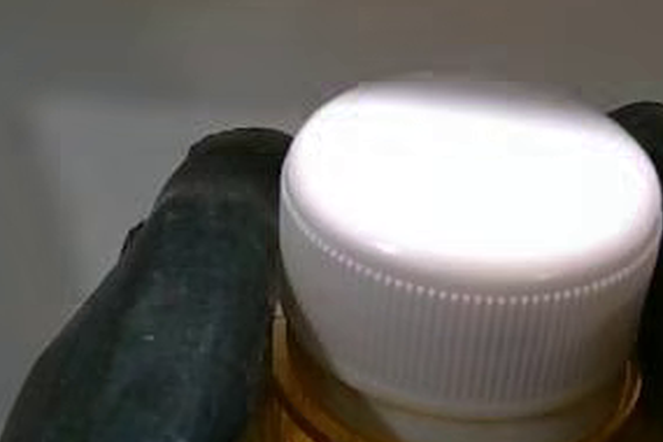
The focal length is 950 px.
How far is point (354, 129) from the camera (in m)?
0.073
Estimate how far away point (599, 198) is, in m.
0.066
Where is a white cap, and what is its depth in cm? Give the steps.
Location: (468, 236)
Opposite edges: (282, 254), (642, 295)
Apparent size = √((642 - 282)² + (295 - 254)²) = 362 px
Actual size ≈ 2.5 cm
Depth = focal length · actual size / apparent size = 950 · 2.5 / 362 = 6.6 cm
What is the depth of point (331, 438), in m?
0.067
